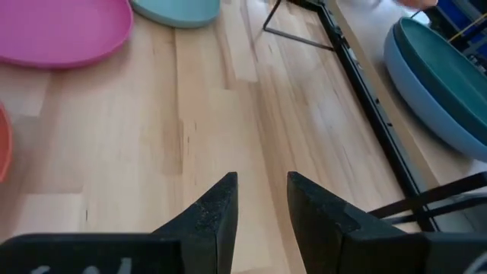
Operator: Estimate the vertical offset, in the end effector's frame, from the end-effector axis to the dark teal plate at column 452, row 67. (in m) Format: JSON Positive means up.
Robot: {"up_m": 0.03}
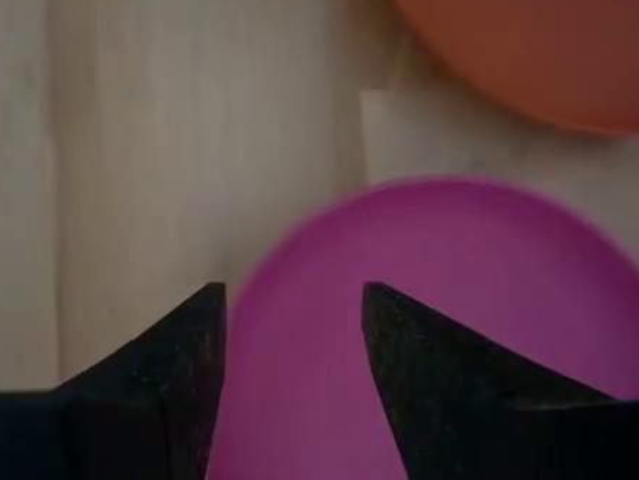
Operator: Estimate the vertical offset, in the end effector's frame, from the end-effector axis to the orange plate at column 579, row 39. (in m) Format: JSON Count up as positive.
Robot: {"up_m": 0.06}
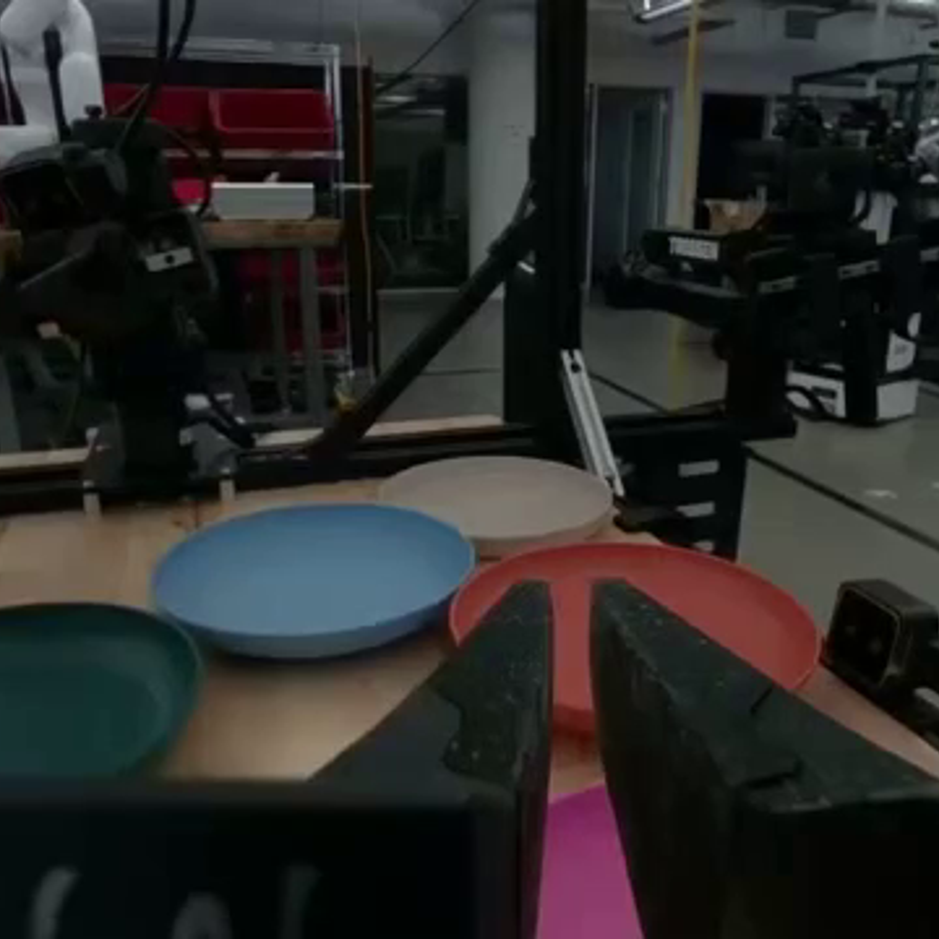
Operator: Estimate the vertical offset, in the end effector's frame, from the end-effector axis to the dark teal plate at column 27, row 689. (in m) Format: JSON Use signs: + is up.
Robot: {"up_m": -0.20}
